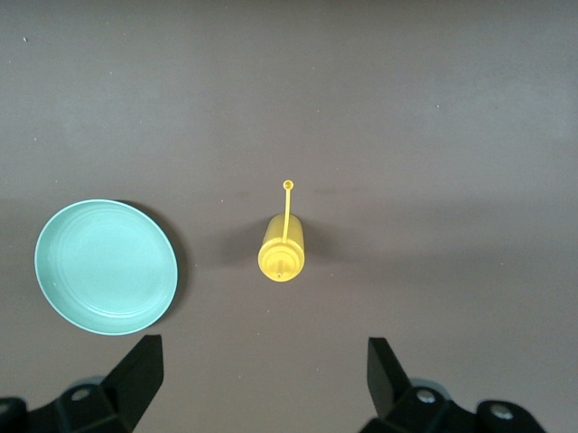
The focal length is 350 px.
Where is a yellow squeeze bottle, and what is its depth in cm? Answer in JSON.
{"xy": [282, 253], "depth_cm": 34.6}
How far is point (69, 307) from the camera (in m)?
0.50
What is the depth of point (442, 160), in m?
0.47
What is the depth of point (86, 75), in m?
0.46
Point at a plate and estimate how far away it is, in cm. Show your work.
Location: (105, 262)
Endpoints: (35, 267), (176, 267)
Span in the image = 176 - 35 = 141 px
True span ~ 19.6 cm
Depth = focal length * true span / span in the image = 350 * 19.6 / 141 = 48.7 cm
